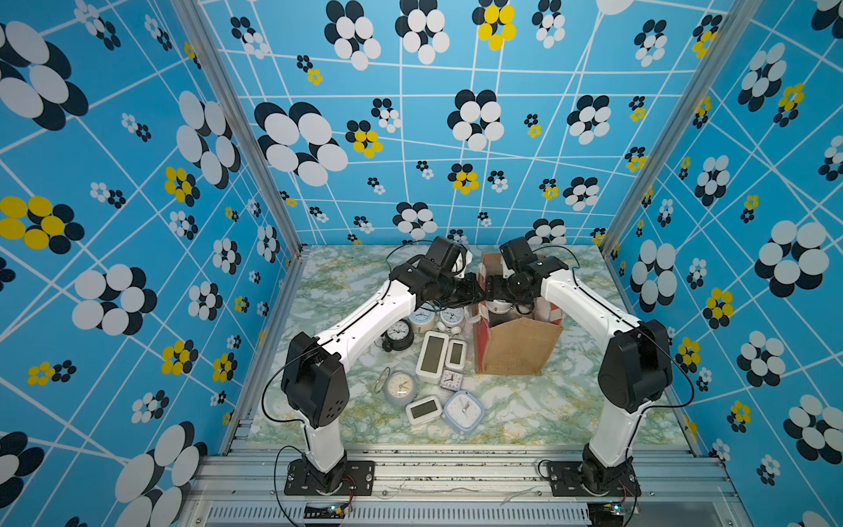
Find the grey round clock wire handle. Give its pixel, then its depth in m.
(399, 387), 0.847 m
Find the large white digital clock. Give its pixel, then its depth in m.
(430, 366), 0.891 m
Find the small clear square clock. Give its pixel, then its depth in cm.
(450, 380), 88.2 cm
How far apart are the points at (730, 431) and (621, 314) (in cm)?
52.5
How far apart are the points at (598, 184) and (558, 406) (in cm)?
70.7
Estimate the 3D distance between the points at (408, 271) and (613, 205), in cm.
87.9
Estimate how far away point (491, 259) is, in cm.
90.3
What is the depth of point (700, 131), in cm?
83.1
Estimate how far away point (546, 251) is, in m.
1.225
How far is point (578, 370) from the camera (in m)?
0.922
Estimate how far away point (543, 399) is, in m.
0.869
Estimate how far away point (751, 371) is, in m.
0.705
